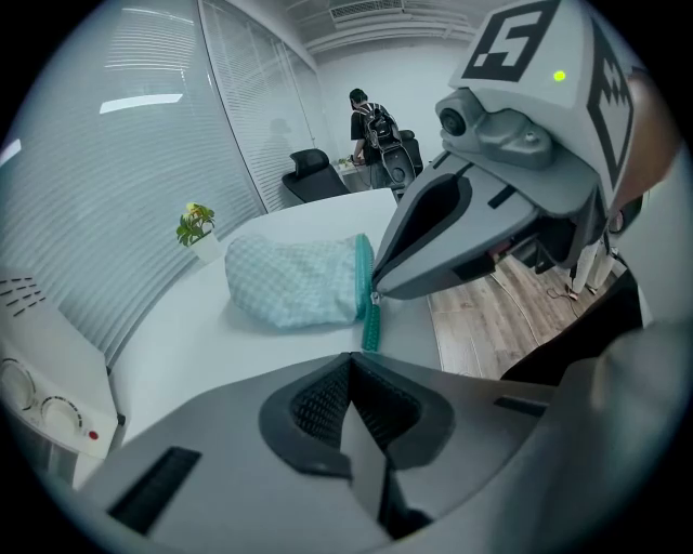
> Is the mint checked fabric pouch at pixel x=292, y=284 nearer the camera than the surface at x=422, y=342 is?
No
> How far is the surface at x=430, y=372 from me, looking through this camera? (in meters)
The camera is 0.068 m from the surface at x=430, y=372.
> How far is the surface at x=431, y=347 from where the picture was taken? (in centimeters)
It's about 11.0 cm away.
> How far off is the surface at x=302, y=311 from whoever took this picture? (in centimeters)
14.7 cm or so.
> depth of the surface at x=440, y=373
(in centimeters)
It's about 6.6 cm away.
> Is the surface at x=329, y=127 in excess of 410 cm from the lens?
No
